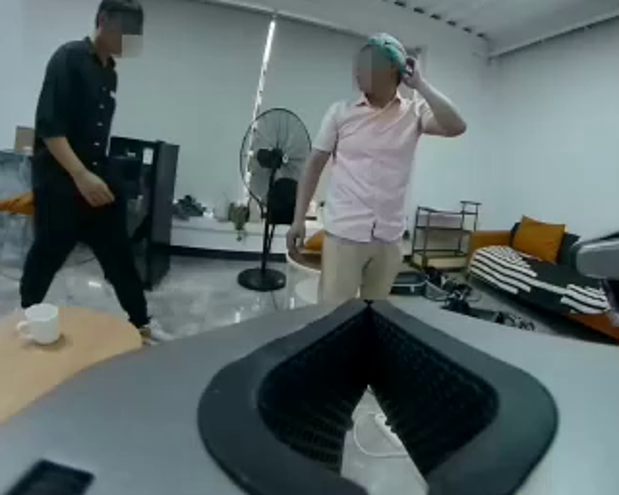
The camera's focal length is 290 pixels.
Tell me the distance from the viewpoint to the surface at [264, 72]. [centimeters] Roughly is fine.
I'd estimate 281 centimeters.
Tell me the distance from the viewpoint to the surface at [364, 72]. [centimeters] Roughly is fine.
I'd estimate 97 centimeters.
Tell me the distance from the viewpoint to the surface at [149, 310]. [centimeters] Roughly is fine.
I'd estimate 207 centimeters.
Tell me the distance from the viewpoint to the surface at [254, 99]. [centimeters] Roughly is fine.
I'd estimate 289 centimeters.
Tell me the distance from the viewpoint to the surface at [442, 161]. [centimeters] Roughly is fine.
I'd estimate 326 centimeters.
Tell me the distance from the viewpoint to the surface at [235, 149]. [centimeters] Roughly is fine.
I'd estimate 303 centimeters.
